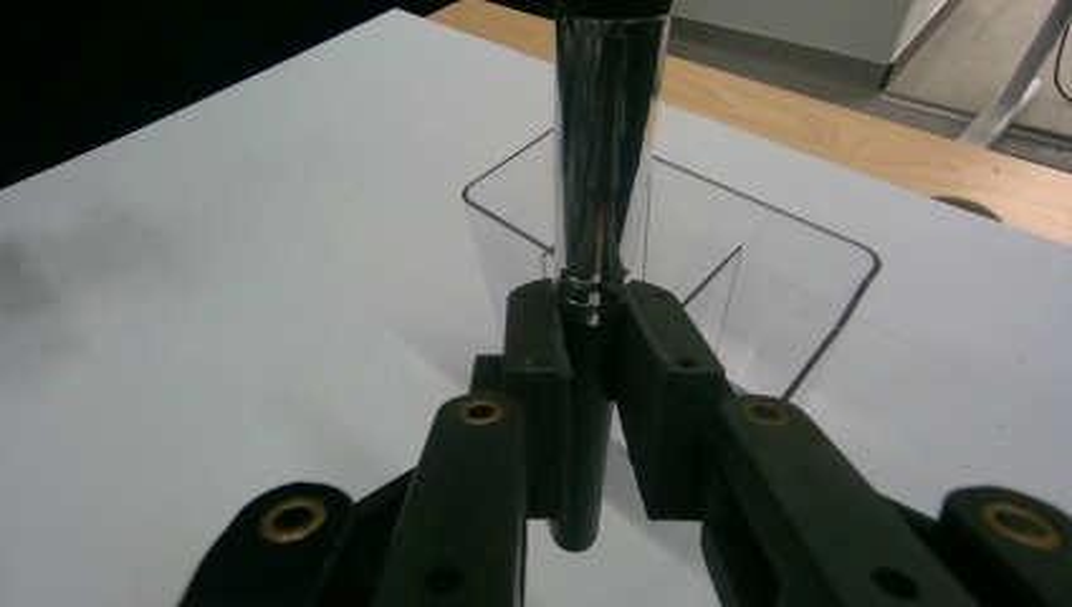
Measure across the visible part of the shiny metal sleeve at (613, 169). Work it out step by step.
Actual size ≈ 1.4 cm
Edges: (558, 169), (649, 170)
Size in pixels = √((649 − 558)² + (170 − 169)²) = 91 px
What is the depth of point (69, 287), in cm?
34.9
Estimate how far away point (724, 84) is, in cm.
45.7
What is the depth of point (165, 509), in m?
0.243
